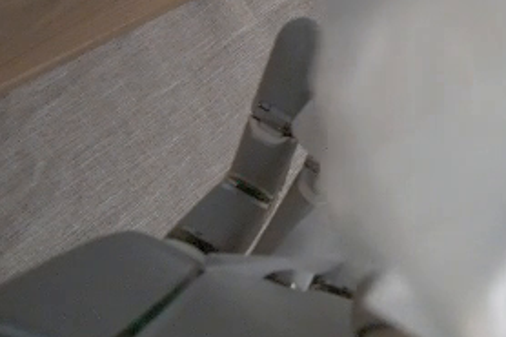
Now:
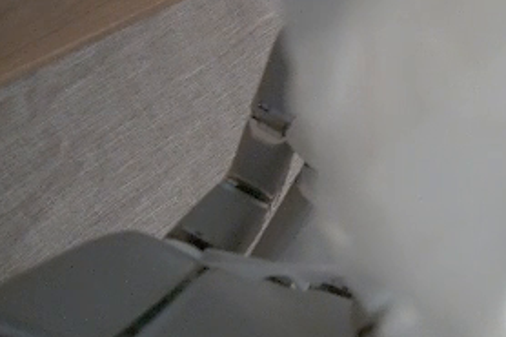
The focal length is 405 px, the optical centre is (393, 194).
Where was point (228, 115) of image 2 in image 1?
[205, 129]
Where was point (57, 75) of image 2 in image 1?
[29, 96]
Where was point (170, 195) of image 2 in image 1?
[149, 211]
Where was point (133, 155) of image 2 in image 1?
[111, 173]
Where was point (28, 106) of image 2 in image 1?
out of view
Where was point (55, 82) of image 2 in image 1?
[27, 104]
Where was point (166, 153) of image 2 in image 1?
[144, 169]
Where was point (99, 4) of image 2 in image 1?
[71, 24]
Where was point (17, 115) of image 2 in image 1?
out of view
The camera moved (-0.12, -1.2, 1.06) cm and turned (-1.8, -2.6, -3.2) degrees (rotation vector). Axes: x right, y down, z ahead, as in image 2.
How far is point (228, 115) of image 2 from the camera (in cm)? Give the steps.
Match in image 1: (205, 129)
Lens distortion: small, but non-square pixels can throw off triangulation
Depth: about 43.7 cm
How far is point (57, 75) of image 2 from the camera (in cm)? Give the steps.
Match in image 1: (29, 96)
Lens distortion: small, but non-square pixels can throw off triangulation
Depth: about 39.2 cm
